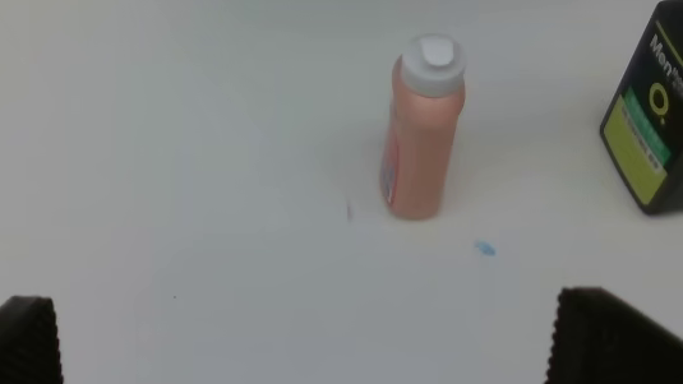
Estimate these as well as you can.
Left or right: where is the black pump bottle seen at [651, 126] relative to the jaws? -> right
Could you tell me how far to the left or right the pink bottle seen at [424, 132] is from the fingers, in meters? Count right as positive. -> 0.064
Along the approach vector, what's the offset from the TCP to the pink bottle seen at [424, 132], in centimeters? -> 22.6
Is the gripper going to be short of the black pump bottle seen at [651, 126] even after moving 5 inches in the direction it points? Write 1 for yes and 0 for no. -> 1
